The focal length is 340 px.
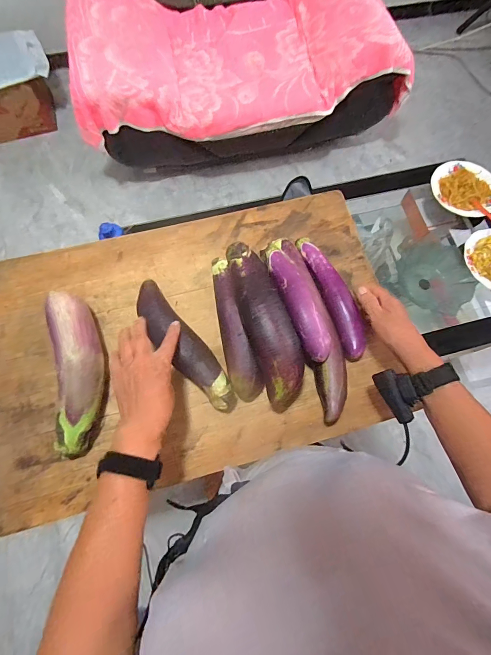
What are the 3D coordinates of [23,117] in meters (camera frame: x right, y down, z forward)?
(-1.022, -0.975, 1.521)

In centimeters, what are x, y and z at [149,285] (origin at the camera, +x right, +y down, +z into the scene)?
(-16.0, -7.3, 56.9)

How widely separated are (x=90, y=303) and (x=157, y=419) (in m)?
0.283

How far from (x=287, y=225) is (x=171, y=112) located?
0.899 metres

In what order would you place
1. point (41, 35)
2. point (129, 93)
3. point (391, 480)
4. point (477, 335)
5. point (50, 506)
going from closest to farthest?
point (391, 480) < point (50, 506) < point (477, 335) < point (129, 93) < point (41, 35)

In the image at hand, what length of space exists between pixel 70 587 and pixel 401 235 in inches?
52.55

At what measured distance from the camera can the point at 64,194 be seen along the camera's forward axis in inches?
61.52

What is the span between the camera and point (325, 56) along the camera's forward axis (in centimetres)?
117.8

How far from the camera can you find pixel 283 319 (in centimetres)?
46.3

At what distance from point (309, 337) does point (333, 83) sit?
1.206 m

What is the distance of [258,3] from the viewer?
1277 mm

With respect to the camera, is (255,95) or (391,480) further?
(255,95)

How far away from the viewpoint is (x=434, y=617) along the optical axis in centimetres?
18.0

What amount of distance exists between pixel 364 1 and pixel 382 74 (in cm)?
27.7

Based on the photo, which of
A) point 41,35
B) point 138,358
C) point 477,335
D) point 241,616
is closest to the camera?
point 241,616

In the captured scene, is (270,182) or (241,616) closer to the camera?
(241,616)

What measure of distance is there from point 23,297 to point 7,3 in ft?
5.883

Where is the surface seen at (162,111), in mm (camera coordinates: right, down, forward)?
(-300, -785, 1173)

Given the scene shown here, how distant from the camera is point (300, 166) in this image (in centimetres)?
155.1

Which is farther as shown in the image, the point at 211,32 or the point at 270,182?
the point at 270,182

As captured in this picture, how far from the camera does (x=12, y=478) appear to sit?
53.1 cm

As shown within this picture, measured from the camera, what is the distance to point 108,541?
0.349m

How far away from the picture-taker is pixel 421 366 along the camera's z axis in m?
0.425
